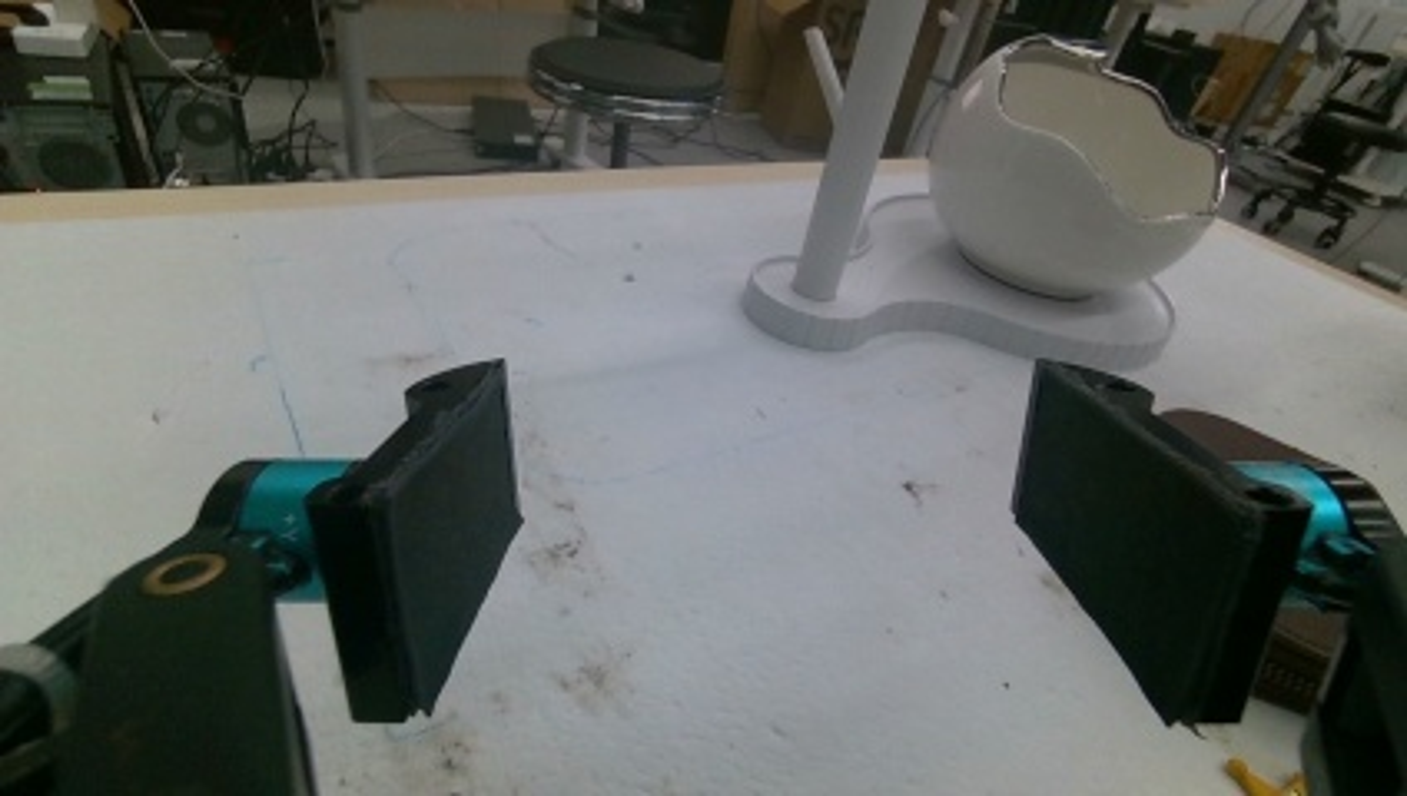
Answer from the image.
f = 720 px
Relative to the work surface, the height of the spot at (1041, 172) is 7.8 cm.
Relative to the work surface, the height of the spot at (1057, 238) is 5.2 cm.
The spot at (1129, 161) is 7.5 cm above the work surface.
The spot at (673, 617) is 0.0 cm above the work surface.
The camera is 14.9 cm above the work surface.
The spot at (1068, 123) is 8.5 cm above the work surface.
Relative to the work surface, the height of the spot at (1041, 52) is 11.5 cm.
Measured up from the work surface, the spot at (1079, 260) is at 4.5 cm.
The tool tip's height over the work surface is 8.1 cm.
